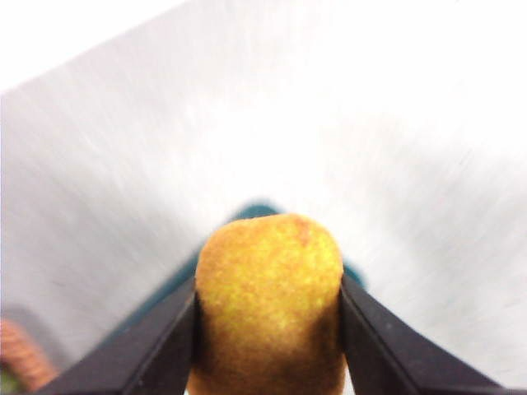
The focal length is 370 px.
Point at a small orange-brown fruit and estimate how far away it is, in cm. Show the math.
Pixel: (269, 271)
Edges: (200, 304), (338, 304)
Size in pixels = 338 − 200 = 138 px
Real size ≈ 4.0 cm
Depth = focal length × real size ÷ size in pixels = 370 × 4.0 ÷ 138 = 10.7 cm
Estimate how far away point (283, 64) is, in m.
0.575
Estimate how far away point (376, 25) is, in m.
0.649
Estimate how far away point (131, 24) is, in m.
0.580
